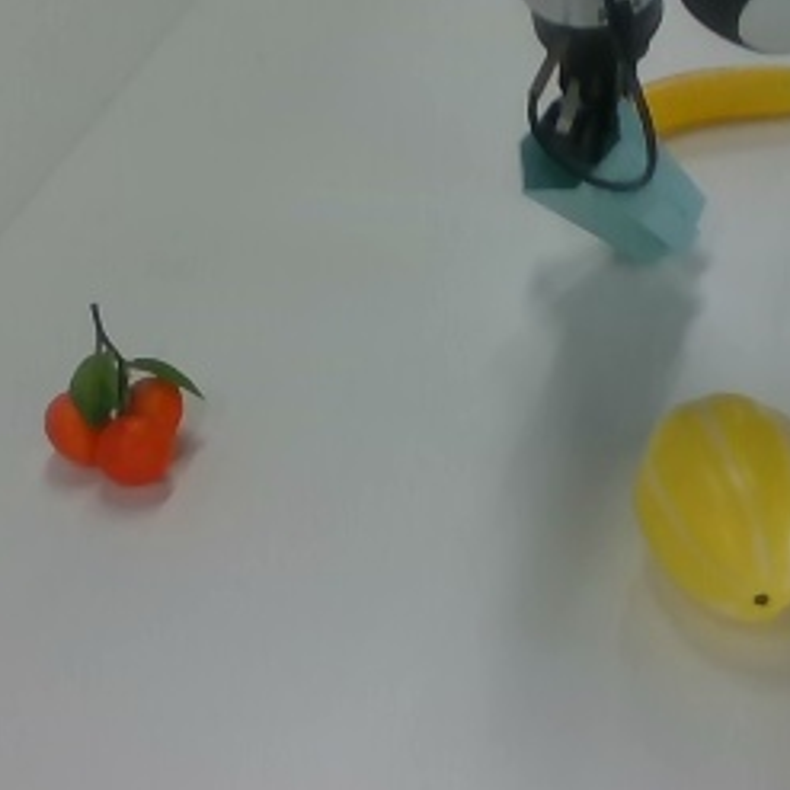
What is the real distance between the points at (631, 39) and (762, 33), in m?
0.17
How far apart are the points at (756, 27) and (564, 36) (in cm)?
18.3
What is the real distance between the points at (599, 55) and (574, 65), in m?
0.02
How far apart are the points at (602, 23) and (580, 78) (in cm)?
6.9
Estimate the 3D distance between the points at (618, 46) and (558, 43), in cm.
3.4
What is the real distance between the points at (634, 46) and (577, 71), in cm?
3.7
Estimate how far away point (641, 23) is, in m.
1.07
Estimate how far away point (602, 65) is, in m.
1.10
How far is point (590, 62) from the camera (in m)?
1.09
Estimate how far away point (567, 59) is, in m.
1.10
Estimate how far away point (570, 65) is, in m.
1.10
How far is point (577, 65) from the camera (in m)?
1.10
